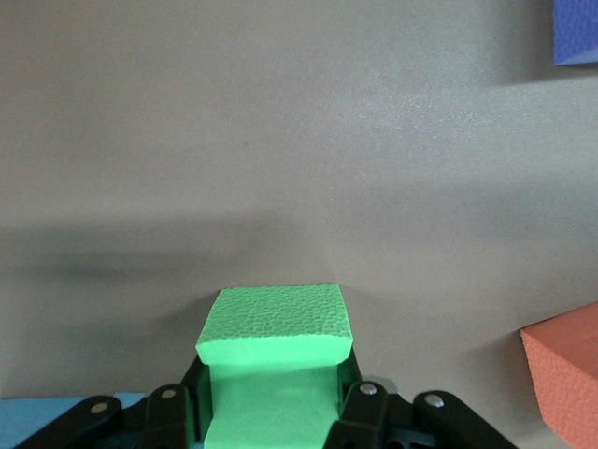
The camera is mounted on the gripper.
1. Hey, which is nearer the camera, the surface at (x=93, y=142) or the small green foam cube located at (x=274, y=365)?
The small green foam cube located at (x=274, y=365).
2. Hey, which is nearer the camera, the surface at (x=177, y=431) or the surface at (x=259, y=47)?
The surface at (x=177, y=431).
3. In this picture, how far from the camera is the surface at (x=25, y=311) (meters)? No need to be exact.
0.19 metres.
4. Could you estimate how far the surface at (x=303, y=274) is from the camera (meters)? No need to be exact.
0.19 metres.
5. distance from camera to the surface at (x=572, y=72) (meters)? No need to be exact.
0.18 metres.
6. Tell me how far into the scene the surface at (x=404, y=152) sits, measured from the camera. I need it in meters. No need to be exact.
0.18 metres.
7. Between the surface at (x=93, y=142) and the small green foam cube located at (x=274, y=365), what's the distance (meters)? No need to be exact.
0.14 metres.
